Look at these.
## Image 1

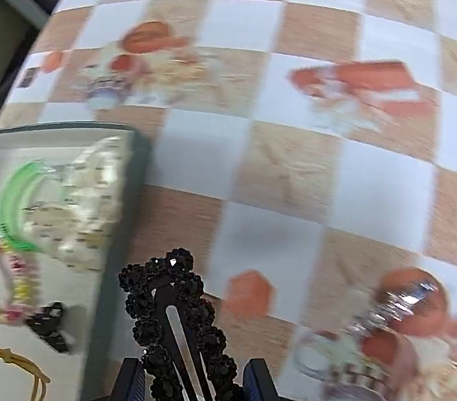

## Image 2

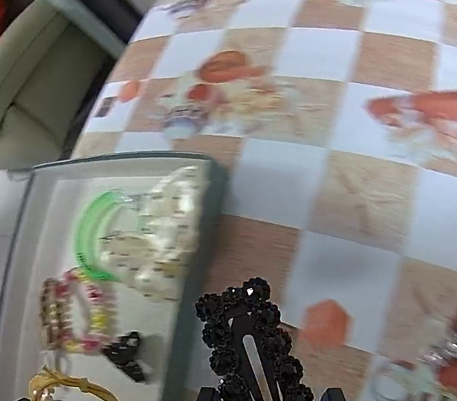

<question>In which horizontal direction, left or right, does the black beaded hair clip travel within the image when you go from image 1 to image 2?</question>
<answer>right</answer>
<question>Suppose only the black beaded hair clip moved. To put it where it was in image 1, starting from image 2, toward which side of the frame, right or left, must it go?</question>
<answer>left</answer>
